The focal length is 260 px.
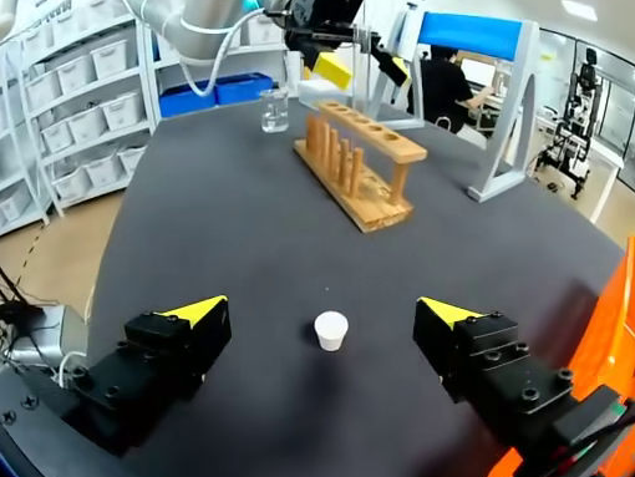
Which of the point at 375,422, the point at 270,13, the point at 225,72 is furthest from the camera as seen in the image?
the point at 225,72

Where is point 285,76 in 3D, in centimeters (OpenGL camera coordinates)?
(-30.7, 149.4, -210.1)

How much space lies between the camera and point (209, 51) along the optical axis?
0.318 metres

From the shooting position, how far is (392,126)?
522 millimetres

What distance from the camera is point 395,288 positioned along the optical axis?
0.717 feet

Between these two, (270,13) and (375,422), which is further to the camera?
(270,13)

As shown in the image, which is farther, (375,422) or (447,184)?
(447,184)

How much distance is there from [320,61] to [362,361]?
264mm

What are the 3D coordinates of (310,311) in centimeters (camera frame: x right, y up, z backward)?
(-0.6, -5.9, -20.4)

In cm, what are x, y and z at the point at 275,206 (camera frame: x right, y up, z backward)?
(-5.0, 3.9, -31.2)

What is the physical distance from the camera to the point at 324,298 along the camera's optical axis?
213 mm

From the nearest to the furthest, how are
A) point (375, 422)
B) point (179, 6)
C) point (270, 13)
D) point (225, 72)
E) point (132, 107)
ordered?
point (375, 422) → point (270, 13) → point (179, 6) → point (132, 107) → point (225, 72)

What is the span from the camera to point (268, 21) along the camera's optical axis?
1.340 meters

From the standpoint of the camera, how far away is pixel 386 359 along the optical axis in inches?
6.70

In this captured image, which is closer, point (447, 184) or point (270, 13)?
point (270, 13)

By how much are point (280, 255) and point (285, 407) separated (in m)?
0.142

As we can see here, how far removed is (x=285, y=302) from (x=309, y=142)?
0.267 m

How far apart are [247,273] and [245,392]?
110 millimetres

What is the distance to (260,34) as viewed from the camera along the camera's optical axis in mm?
1403

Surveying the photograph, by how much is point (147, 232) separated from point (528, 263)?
1.461 ft

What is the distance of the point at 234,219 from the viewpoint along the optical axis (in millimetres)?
291

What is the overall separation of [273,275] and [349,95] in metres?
0.606

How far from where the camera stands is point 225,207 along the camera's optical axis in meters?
0.310
